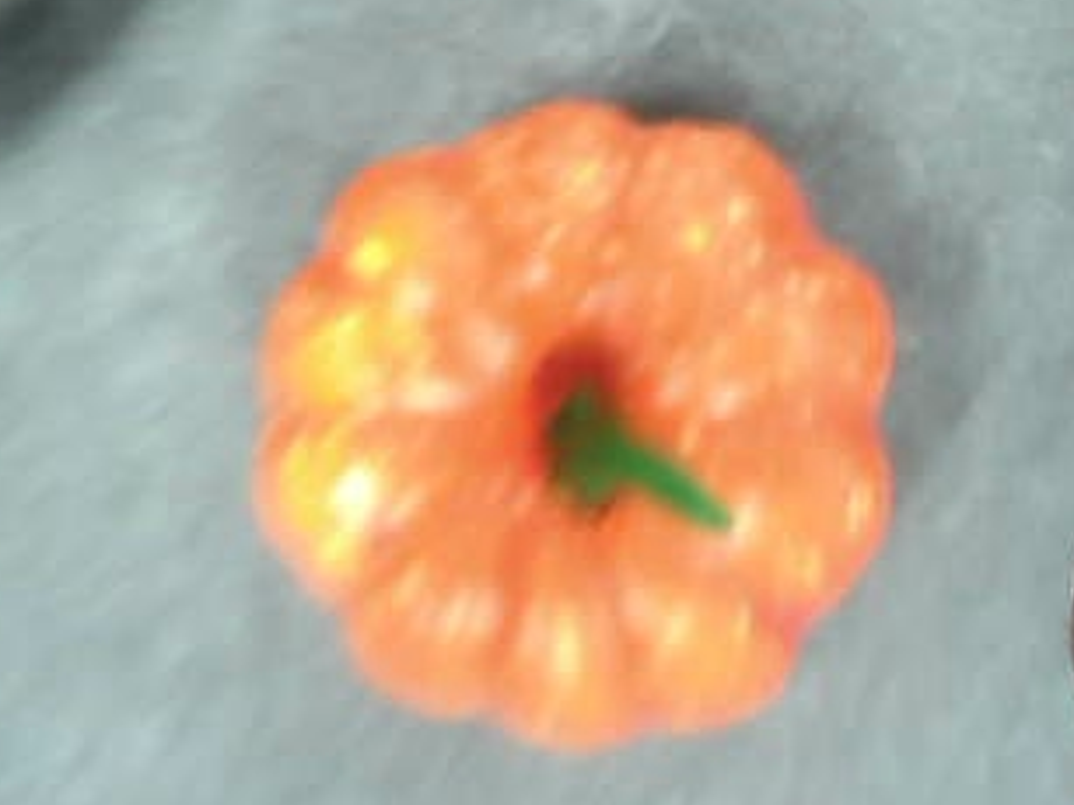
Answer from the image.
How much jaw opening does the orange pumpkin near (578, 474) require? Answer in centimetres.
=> Looks like 7.4 cm.
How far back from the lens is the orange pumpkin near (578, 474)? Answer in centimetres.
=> That's 18.3 cm.
